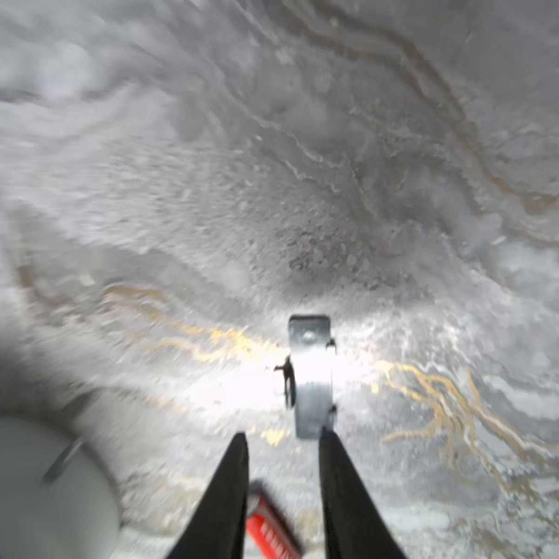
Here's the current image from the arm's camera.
[request] Tell me the up/down offset of the small red cylindrical battery at (265, 528) relative to the end effector's line of sight in the wrist image. Use inches.
[reply] down by 3.3 in
[request] Along the gripper's pointing direction, how far is the fingertip plane from the small red cylindrical battery at (265, 528), in inches?
[reply] approximately 0.9 in
[request] Where does the small red cylindrical battery at (265, 528) sit laterally compared with the fingertips, in inches?
[reply] left by 0.5 in
